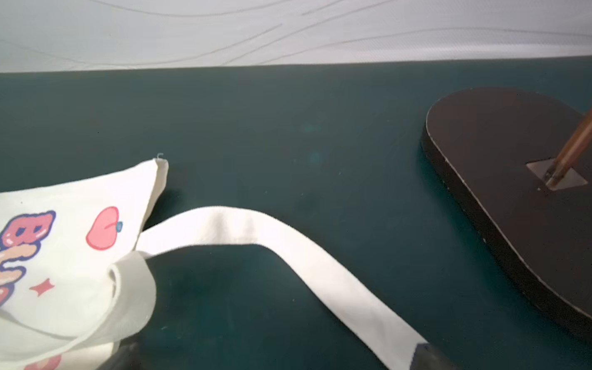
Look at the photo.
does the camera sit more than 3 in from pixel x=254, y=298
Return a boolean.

true

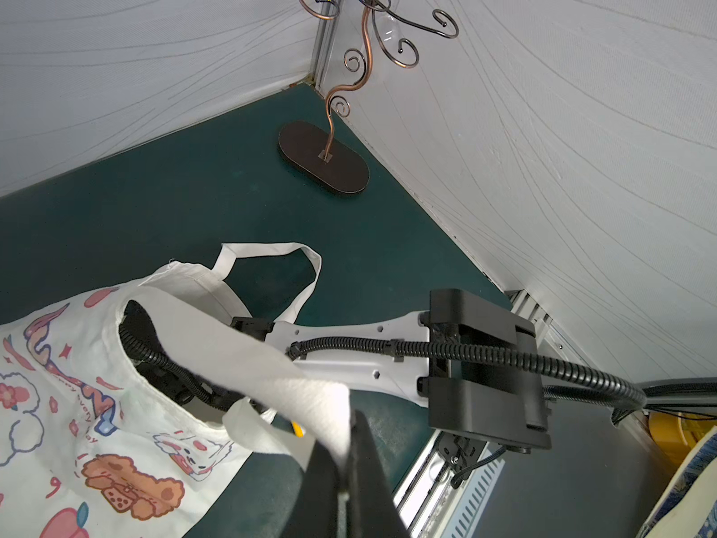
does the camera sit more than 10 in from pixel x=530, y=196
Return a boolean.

true

